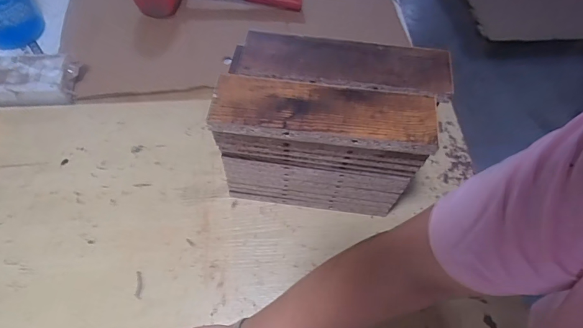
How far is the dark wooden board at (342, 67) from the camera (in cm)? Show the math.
Endpoints: (241, 51), (452, 75)
Actual size ≈ 21.9 cm
Apparent size = sqrt((452 - 241)^2 + (75 - 51)^2) = 212 px
Focal length ≈ 390 px
Distance = focal length * actual size / apparent size = 390 * 21.9 / 212 = 40.3 cm
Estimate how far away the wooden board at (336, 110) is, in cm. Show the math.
Endpoints: (211, 101), (436, 126)
Actual size ≈ 21.9 cm
Apparent size = sqrt((436 - 211)^2 + (126 - 101)^2) = 226 px
Distance = focal length * actual size / apparent size = 390 * 21.9 / 226 = 37.8 cm
